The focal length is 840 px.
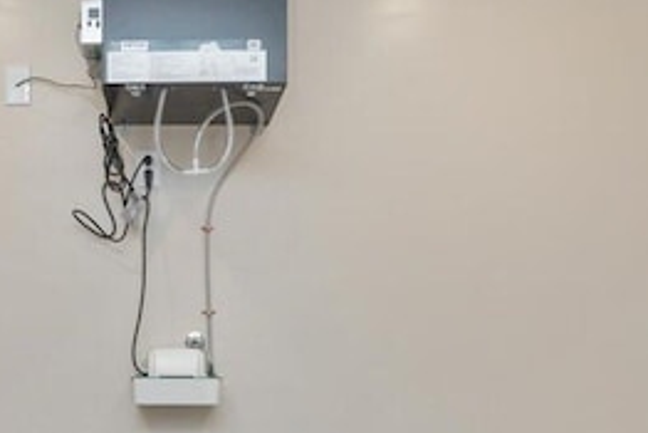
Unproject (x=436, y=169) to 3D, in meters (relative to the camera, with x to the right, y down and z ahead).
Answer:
(0.32, -0.13, 2.59)

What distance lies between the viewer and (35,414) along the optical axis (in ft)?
7.76

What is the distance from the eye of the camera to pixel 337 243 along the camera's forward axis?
2527 millimetres

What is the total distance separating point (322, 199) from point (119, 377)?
80 cm

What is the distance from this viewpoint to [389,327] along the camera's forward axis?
2.52 m

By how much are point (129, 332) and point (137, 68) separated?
77 cm

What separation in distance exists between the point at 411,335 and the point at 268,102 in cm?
79

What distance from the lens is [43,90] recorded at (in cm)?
248

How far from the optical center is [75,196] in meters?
2.46

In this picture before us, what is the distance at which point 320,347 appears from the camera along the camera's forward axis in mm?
2484

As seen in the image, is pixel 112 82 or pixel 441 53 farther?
pixel 441 53

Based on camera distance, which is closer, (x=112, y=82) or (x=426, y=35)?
(x=112, y=82)

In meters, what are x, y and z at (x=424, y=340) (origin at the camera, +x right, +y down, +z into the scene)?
(0.29, 0.37, 2.52)

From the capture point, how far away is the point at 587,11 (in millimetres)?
2700

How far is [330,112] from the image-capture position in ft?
8.44

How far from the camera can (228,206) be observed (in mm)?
2502

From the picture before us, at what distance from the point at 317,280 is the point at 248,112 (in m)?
0.53

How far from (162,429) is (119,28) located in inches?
44.4

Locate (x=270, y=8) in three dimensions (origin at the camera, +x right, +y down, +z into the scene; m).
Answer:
(-0.14, -0.52, 2.22)

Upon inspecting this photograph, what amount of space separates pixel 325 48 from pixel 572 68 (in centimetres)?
73
